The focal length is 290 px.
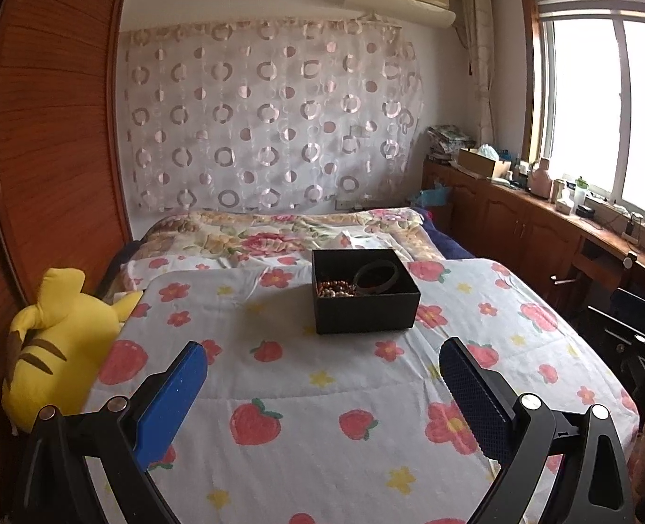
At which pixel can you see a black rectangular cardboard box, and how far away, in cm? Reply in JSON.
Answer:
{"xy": [364, 305], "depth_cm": 33.4}

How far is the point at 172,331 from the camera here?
338mm

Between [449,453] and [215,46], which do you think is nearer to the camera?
[449,453]

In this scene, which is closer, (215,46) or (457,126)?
(215,46)

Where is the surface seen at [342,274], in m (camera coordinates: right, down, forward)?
(0.031, 0.019, 0.446)

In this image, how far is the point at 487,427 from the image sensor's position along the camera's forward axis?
6.6 cm

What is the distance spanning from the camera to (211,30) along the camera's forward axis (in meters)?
1.433

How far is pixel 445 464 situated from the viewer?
192mm

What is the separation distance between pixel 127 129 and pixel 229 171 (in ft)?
2.958

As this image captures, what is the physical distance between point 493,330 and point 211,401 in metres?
0.371

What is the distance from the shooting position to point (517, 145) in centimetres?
163.2

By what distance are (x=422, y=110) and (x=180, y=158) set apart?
6.299ft

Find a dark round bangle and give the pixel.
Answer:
(376, 274)

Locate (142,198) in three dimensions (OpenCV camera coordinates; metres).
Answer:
(-1.403, -0.494, 1.890)

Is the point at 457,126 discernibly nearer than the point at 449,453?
No

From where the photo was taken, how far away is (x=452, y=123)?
6.915 feet

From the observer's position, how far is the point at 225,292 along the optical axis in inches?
16.78

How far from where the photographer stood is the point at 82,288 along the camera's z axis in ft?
2.397

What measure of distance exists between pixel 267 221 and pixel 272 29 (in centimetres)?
144.3
